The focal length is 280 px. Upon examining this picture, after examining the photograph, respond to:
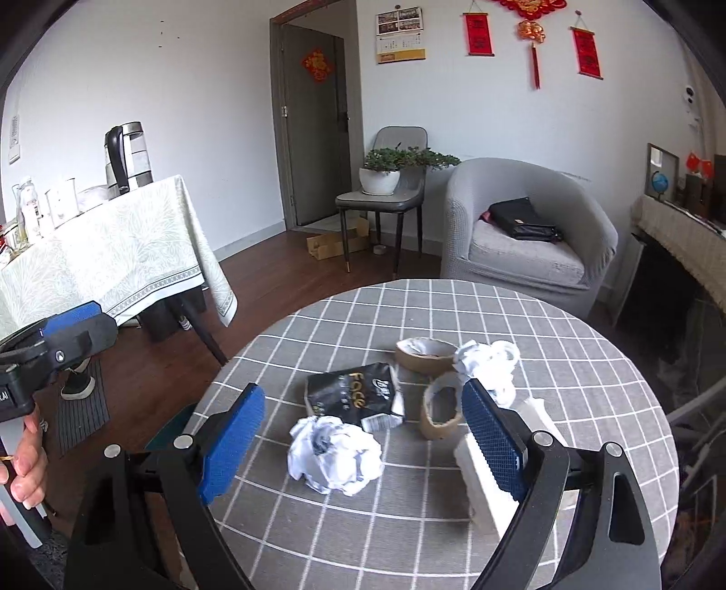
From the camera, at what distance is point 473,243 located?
0.956 meters

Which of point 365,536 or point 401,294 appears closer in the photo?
point 365,536

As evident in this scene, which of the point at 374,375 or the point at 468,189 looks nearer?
the point at 374,375

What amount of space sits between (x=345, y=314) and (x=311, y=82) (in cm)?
263.4

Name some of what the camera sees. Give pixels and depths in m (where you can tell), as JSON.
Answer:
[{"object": "cloth-covered table", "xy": [105, 253]}, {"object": "grey armchair", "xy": [522, 257], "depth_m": 0.888}, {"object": "crumpled white paper ball", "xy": [336, 454], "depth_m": 0.148}, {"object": "white foam block", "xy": [477, 481], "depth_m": 0.131}, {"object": "black packet", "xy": [354, 395], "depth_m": 0.215}, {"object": "kettle", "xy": [124, 154]}]

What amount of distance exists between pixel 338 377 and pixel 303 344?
86mm

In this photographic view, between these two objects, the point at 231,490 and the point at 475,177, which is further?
the point at 475,177

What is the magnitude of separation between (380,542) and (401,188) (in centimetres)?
157.8

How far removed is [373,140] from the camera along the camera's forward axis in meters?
1.573

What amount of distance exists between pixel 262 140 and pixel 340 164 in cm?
93.5

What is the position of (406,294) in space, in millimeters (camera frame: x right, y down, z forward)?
(58, -15, 370)

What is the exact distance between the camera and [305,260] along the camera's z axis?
1778 millimetres

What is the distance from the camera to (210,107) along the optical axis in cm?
139.1

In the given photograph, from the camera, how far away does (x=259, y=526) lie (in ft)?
0.437

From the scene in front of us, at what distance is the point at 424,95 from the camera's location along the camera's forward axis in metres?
1.251

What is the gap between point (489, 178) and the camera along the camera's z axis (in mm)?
1178

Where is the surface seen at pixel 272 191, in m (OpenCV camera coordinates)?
(-0.767, -0.982, 2.162)

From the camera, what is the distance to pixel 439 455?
18.0 cm
